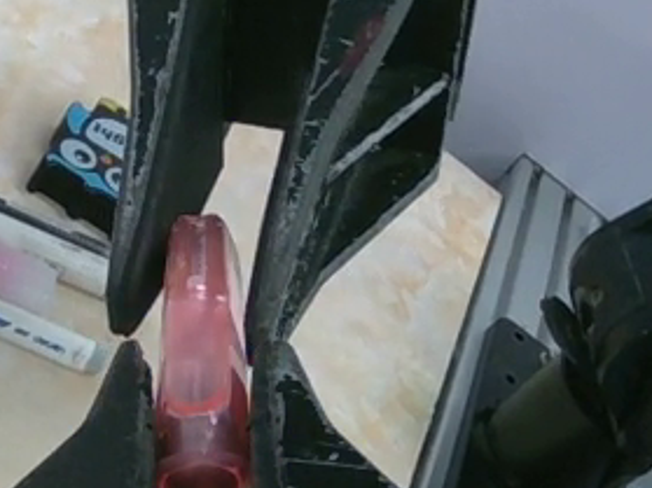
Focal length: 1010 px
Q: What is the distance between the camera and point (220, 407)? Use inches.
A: 5.1 inches.
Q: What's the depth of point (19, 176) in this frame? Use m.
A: 0.431 meters.
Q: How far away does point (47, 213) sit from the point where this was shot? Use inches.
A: 16.7 inches.
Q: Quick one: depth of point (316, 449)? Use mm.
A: 105 millimeters.
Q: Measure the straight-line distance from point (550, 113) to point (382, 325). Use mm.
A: 287 millimeters.
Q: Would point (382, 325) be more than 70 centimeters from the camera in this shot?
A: Nope.
